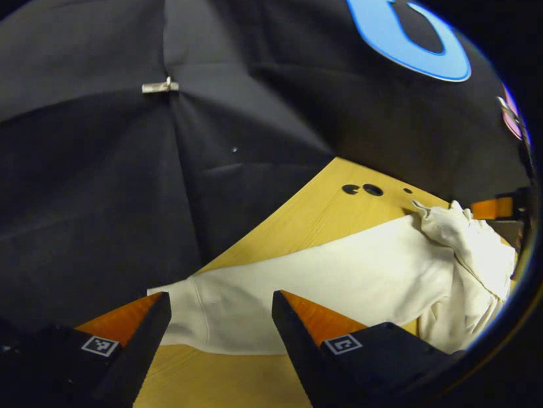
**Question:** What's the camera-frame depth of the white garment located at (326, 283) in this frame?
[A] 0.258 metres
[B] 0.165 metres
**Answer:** [A] 0.258 metres

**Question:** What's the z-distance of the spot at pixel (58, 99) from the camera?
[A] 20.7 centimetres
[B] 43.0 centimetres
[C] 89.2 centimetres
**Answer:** [A] 20.7 centimetres

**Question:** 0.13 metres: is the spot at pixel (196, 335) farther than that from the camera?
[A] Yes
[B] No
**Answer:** [A] Yes

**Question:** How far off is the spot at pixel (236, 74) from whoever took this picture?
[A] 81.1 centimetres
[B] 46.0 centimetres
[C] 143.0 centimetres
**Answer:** [B] 46.0 centimetres

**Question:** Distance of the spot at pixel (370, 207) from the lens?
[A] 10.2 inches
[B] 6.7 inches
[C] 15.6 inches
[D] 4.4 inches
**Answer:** [C] 15.6 inches

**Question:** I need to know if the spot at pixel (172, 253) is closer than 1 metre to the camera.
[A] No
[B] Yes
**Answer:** [B] Yes

